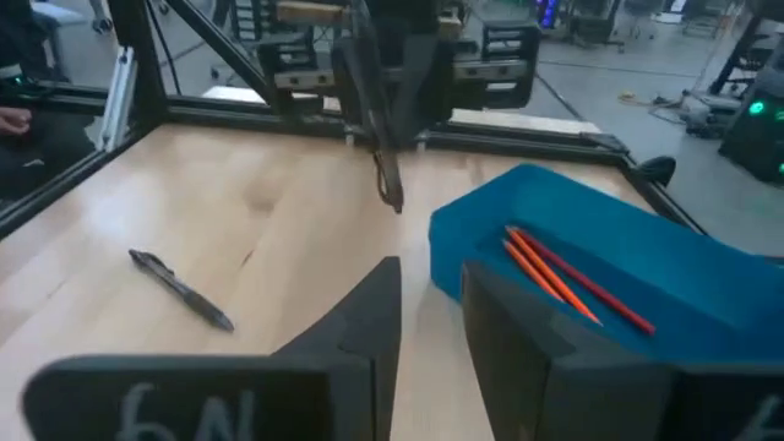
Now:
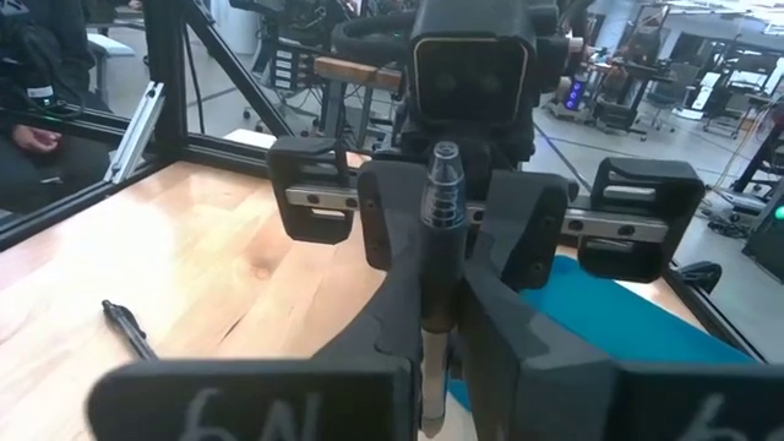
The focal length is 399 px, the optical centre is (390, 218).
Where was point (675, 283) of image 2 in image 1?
[632, 177]
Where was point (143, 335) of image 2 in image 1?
[172, 272]
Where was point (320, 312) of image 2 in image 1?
[319, 239]
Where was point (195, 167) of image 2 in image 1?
[179, 128]
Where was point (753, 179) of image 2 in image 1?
[730, 78]
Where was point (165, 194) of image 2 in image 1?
[158, 156]
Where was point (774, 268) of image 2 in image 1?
[748, 164]
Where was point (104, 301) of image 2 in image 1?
[130, 251]
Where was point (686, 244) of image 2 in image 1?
[666, 151]
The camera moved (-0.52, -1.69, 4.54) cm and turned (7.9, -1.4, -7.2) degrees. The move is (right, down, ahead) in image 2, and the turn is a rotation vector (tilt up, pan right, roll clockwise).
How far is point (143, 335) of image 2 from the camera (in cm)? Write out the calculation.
Match in image 1: (172, 272)
Lens distortion: small
Corrected for the turn = (172, 272) rotated by (-7.9, 1.4, 7.2) degrees = (171, 300)
Shift in y = 300 − 335 = -35 px
Pixels from centre = 300 − 218 = 82 px
Depth = (focal length × move down − pixels from centre × move ahead) / shift = (399 × (-1.69) − 82 × 4.54) / (-35) = (-674.31 − 372.28) / (-35) = -1046.59 / (-35) = 29.9 cm
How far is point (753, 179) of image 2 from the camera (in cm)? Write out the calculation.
Match in image 1: (730, 78)
Lens distortion: small
Corrected for the turn = (730, 78) rotated by (-7.9, 1.4, 7.2) degrees = (748, 178)
Shift in x = 748 − 753 = -5 px, too small to triangulate
Depth ≈ 336.7 cm
